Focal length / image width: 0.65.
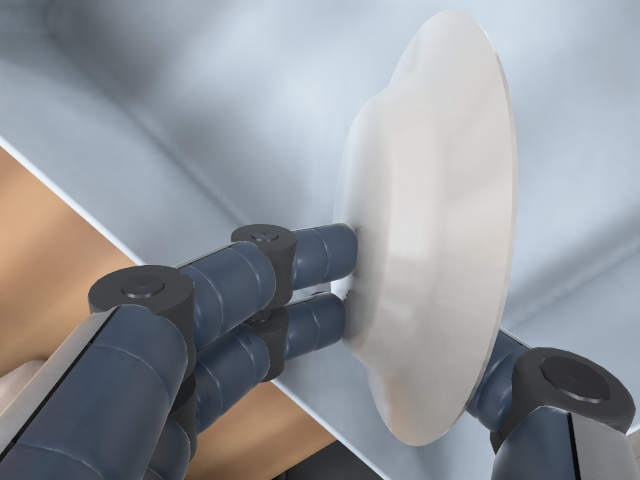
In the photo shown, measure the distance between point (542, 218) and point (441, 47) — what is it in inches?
6.33

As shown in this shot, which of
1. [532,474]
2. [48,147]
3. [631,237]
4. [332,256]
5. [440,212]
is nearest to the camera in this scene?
[532,474]

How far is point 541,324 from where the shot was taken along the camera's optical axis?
23.7cm

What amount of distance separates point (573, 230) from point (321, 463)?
1.006m

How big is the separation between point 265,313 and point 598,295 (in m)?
0.200

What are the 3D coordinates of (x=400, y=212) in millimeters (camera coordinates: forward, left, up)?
(90, -17, 6)

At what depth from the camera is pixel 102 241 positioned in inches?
9.04

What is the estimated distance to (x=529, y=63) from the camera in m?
0.195

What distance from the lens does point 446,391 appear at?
86mm

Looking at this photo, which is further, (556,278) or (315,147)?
(556,278)

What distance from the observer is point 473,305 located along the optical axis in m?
0.077

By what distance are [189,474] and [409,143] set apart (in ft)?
1.008

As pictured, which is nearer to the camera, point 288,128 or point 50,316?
point 288,128

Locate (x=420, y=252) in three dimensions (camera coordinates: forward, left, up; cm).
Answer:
(8.8, -2.1, -0.3)

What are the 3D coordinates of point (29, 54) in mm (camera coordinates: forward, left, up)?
(158, 109, 69)

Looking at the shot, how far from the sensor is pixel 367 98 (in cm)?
20.0

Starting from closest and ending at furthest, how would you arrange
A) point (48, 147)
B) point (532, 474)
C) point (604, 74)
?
point (532, 474) < point (48, 147) < point (604, 74)

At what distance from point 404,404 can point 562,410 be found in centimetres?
4.0

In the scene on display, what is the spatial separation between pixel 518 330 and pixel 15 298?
29.2cm

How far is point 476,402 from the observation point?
0.287 feet

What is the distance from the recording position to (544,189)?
0.220 m

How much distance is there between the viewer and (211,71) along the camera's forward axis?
0.635ft

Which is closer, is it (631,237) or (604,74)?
(604,74)
